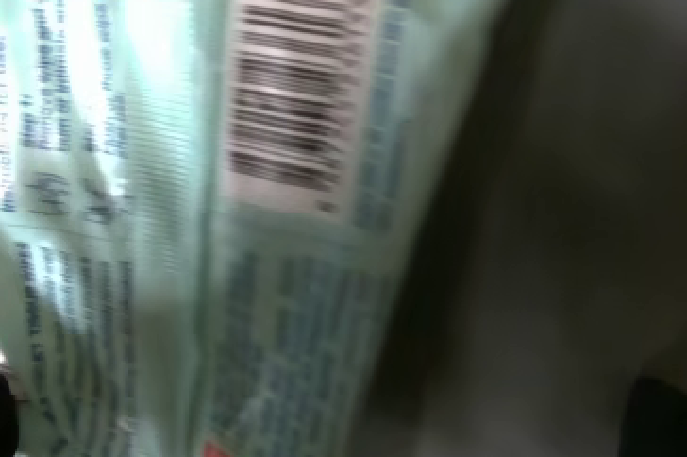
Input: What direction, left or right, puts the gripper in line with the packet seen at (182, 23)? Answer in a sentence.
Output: Relative to my fingers, the packet seen at (182, 23) is on my left.
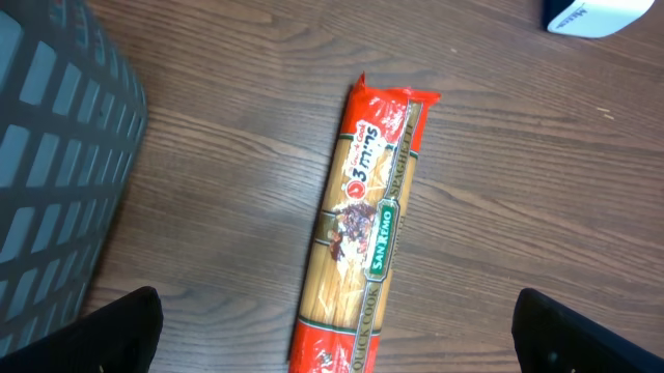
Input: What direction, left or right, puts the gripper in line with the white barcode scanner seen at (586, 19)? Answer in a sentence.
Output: Relative to my fingers, the white barcode scanner seen at (586, 19) is on my right.
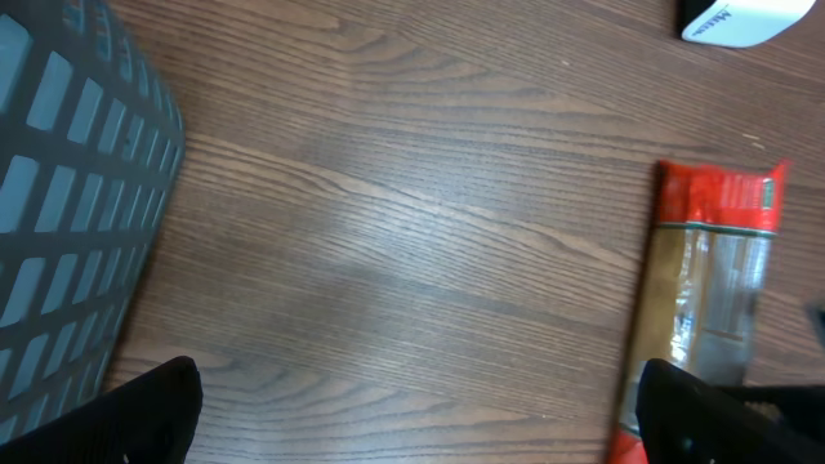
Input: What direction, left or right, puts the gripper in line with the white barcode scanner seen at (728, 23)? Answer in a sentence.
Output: Relative to my fingers, the white barcode scanner seen at (728, 23) is on my right.
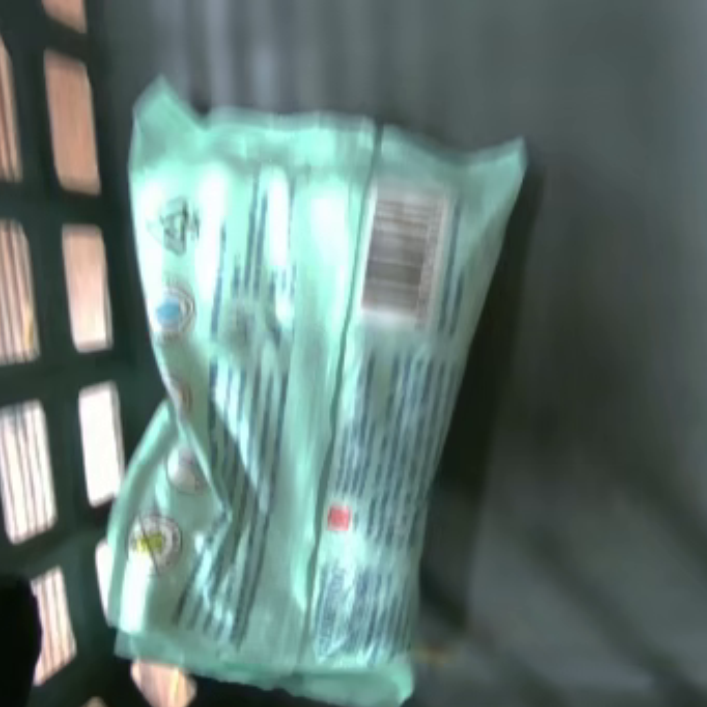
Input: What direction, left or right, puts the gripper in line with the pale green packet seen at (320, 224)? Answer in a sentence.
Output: Relative to my fingers, the pale green packet seen at (320, 224) is on my left.
